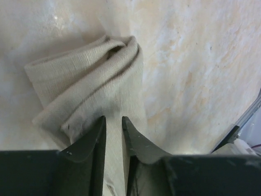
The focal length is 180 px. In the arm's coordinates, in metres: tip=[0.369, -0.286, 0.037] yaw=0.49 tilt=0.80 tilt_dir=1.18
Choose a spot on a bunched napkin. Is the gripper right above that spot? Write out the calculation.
Bunched napkin: pixel (93, 81)
Spot straight below the gripper: (110, 118)
Error right in the picture ≈ -0.016 m
Error up in the picture ≈ 0.037 m
Picture right, in the arm's axes = (cos(yaw), sin(yaw)) = (cos(0.49), sin(0.49)) = (0.882, 0.471)
Picture up, in the arm's axes = (-sin(yaw), cos(yaw)) = (-0.471, 0.882)
Move = error right × picture right + error up × picture up = -0.016 × (0.882, 0.471) + 0.037 × (-0.471, 0.882) = (-0.032, 0.025) m
New position = tip + move = (0.369, -0.286) + (-0.032, 0.025) = (0.337, -0.261) m
Length of the move = √((-0.032)² + 0.025²) = 0.041 m
Lined up (within 0.02 m)? 0.041 ≥ 0.02, so no
